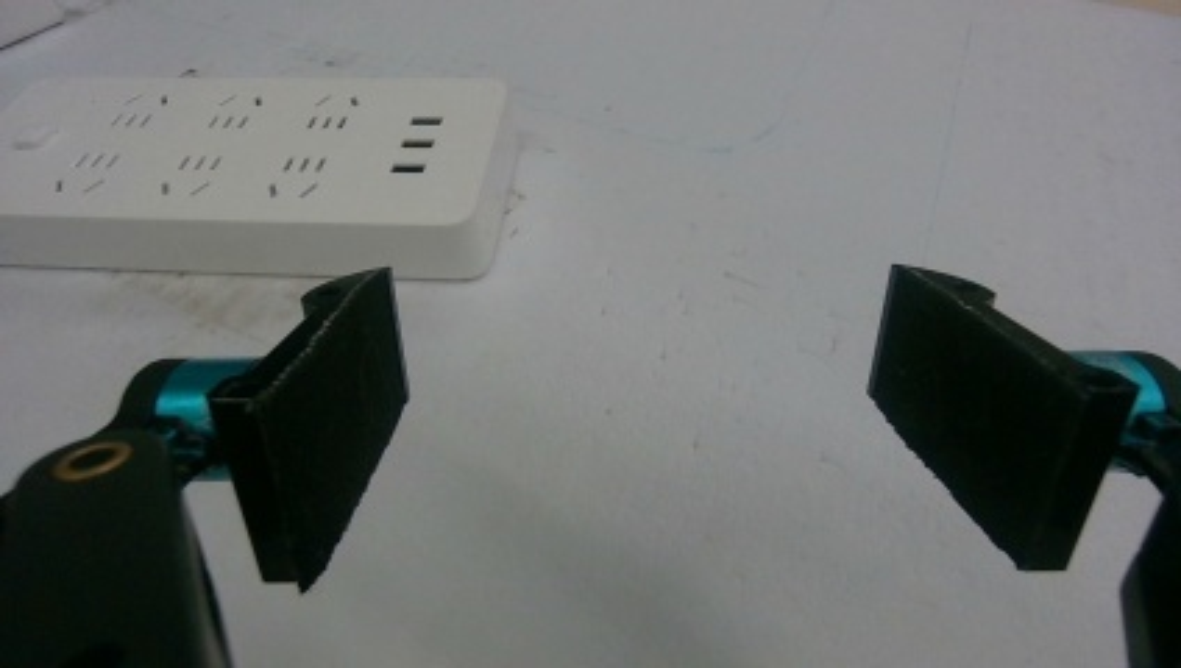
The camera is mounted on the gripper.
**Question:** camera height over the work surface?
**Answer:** The lens's height over the work surface is 17.1 cm.

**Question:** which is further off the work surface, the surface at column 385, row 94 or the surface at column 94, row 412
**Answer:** Of the surface at column 385, row 94 and the surface at column 94, row 412, the surface at column 385, row 94 is higher.

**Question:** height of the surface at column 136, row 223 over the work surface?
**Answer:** The surface at column 136, row 223 is 2.7 cm above the work surface.

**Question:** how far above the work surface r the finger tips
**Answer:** To bring its tips level with the work surface, the hand must descend 7.6 cm.

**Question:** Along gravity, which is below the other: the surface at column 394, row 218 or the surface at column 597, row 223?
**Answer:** The one that's lower is the surface at column 597, row 223.

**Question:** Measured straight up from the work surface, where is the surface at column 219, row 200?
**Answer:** Measured up from the work surface, the surface at column 219, row 200 is at 2.9 cm.

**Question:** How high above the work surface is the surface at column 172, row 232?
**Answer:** The surface at column 172, row 232 is 2.3 cm above the work surface.

